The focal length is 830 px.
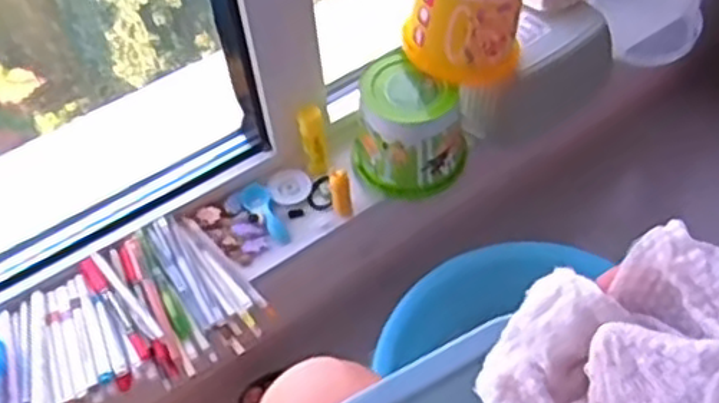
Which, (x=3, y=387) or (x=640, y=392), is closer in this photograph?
(x=640, y=392)

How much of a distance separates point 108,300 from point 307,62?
32.8 cm

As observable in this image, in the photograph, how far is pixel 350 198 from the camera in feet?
3.313

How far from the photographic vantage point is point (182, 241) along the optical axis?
0.954m

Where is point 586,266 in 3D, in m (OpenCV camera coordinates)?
(0.268, 0.077, 0.968)

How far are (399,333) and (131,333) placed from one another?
280 millimetres

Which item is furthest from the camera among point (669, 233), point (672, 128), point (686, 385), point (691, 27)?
point (672, 128)

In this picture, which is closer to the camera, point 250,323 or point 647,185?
point 250,323

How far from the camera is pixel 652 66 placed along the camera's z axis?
1119mm

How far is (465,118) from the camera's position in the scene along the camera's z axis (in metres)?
1.032

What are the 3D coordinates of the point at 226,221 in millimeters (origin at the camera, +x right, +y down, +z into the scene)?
(-152, 22, 980)

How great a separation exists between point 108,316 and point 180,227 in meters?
0.127

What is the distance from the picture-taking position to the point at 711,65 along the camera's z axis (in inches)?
50.43

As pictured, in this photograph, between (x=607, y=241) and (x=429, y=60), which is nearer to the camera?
(x=429, y=60)

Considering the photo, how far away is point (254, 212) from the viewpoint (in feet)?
3.224

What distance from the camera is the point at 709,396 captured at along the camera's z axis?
0.234 metres

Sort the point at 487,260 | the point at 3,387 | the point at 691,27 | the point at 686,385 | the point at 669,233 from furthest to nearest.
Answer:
the point at 691,27 > the point at 487,260 > the point at 3,387 > the point at 669,233 > the point at 686,385

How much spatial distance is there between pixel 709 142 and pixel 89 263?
100.6 centimetres

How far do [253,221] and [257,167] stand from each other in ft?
0.232

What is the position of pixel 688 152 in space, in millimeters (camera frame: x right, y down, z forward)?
(576, -84, 1404)

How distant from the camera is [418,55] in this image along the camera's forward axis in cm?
93.6

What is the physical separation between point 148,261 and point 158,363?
11.3cm

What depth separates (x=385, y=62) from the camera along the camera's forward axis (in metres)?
0.958
